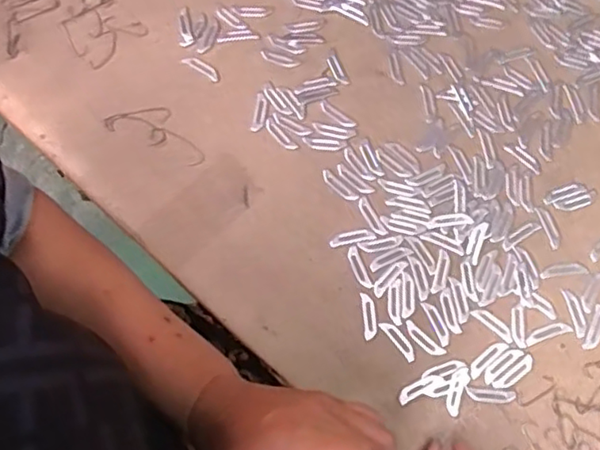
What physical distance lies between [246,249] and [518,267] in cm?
20.9

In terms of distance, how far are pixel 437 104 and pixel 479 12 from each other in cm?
9.9

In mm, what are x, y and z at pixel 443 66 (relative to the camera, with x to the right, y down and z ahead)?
(123, -134, 512)

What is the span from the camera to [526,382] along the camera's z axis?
16.77 inches

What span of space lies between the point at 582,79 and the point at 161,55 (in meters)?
0.358

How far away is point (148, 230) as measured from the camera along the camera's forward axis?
0.483 meters

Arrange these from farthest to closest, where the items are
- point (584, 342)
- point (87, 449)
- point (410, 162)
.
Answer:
point (410, 162) > point (584, 342) > point (87, 449)

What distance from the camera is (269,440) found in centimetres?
32.0

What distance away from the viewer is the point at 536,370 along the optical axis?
42.7 centimetres

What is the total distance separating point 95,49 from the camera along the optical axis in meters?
0.548

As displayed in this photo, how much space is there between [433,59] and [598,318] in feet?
0.818

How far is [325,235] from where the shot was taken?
1.553 feet

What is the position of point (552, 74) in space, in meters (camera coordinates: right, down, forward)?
(0.213, -0.127, 0.499)

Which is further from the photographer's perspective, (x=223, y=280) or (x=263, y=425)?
(x=223, y=280)

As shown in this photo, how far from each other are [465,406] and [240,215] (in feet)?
0.728

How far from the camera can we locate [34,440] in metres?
0.263

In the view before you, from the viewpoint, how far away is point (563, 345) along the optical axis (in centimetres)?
43.1

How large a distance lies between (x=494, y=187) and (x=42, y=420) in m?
0.351

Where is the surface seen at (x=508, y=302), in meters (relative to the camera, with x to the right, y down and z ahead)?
(0.157, 0.058, 0.444)

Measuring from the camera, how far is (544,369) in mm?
427

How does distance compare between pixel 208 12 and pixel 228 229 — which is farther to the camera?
pixel 208 12

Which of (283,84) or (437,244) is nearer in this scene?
(437,244)

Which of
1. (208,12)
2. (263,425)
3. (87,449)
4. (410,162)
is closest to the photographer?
(87,449)
